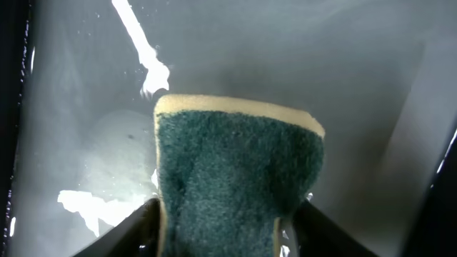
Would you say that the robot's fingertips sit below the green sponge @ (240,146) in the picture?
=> Yes.
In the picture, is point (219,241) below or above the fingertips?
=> Below.
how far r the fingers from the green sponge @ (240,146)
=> ~0.040 metres.
